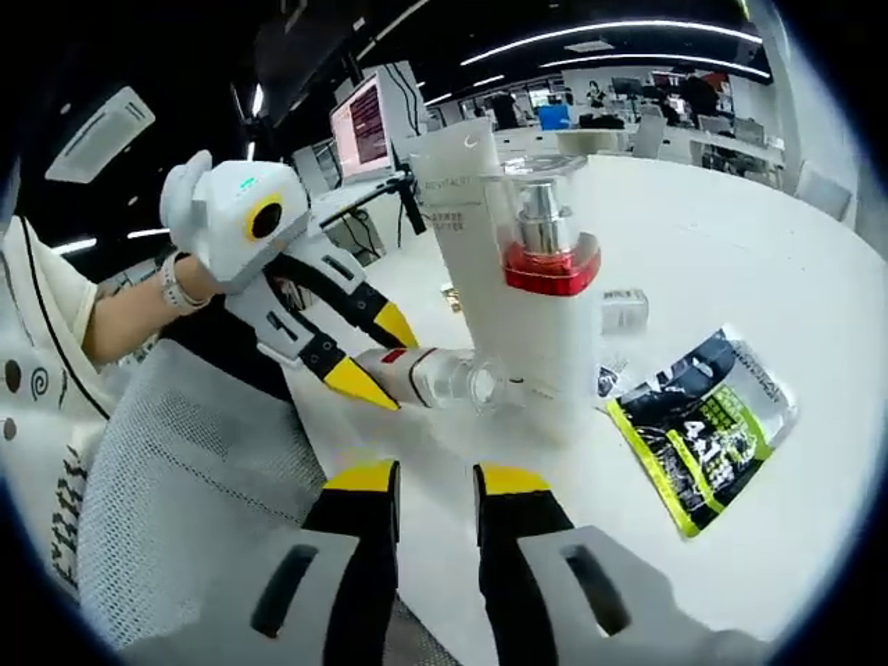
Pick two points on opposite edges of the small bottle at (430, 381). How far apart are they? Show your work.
Actual size ≈ 3.1 cm
Edge pixels: (429, 407), (432, 349)
Size in the image = √((432 − 429)² + (407 − 349)²) = 58 px
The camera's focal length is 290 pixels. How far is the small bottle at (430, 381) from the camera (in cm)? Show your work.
Depth = focal length × actual size ÷ size in the image = 290 × 3.1 ÷ 58 = 15.5 cm
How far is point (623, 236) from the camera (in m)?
0.34
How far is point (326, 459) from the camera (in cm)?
22.8
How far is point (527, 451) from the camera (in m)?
0.18
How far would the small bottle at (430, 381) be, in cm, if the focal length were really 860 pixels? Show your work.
Depth = focal length × actual size ÷ size in the image = 860 × 3.1 ÷ 58 = 46.0 cm
